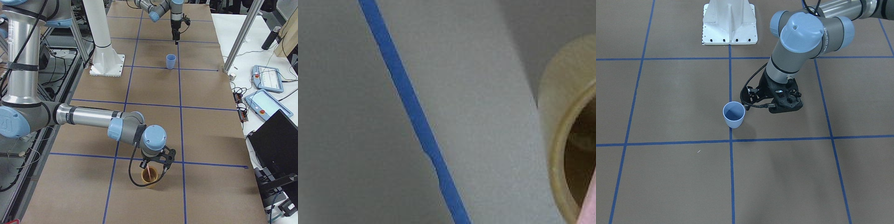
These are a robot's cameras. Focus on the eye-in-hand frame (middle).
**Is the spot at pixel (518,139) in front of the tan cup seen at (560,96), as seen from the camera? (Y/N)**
N

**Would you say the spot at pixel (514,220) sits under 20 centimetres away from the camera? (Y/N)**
N

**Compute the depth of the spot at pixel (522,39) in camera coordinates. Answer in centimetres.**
31.5 centimetres

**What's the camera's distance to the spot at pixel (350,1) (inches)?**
12.7 inches

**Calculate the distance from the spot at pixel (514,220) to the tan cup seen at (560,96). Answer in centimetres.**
14.6 centimetres

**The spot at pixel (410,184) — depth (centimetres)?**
34.7 centimetres

